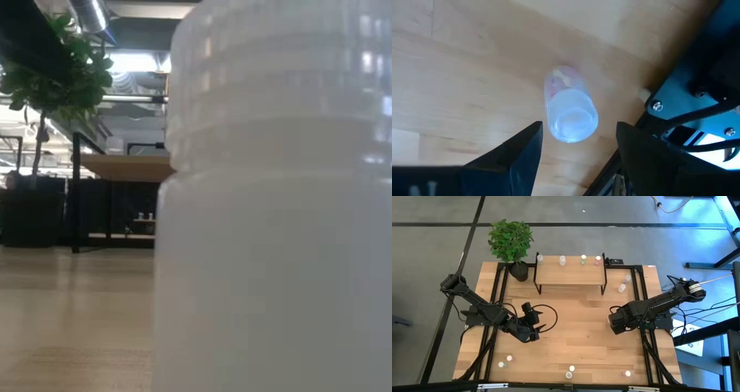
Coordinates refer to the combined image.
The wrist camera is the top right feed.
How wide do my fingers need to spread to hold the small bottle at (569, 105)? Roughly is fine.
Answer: 3 cm or so.
